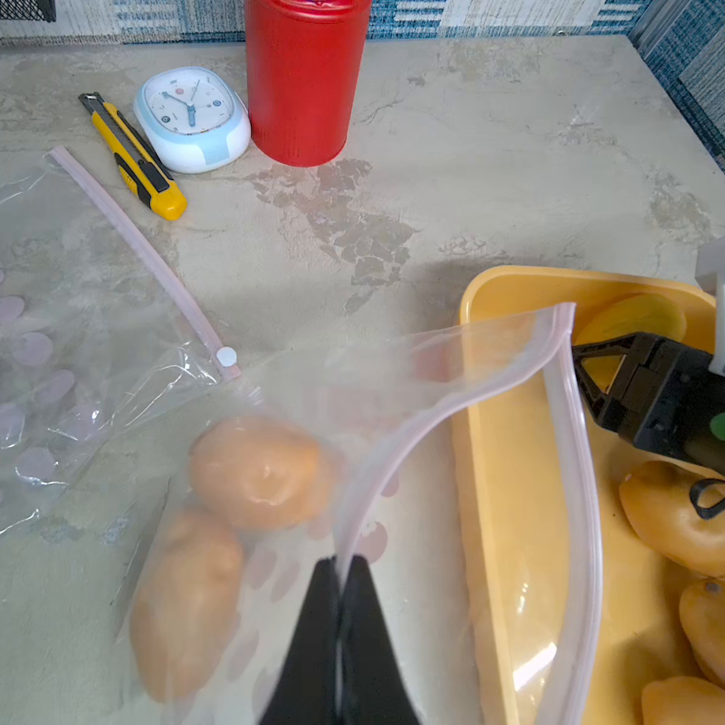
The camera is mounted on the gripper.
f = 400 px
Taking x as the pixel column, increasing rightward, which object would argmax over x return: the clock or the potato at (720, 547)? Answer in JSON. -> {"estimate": "the potato"}
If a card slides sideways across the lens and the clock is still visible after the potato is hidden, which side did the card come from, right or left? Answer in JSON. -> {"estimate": "right"}
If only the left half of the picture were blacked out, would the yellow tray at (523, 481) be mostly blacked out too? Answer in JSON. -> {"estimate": "no"}
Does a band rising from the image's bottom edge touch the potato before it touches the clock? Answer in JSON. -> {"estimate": "yes"}
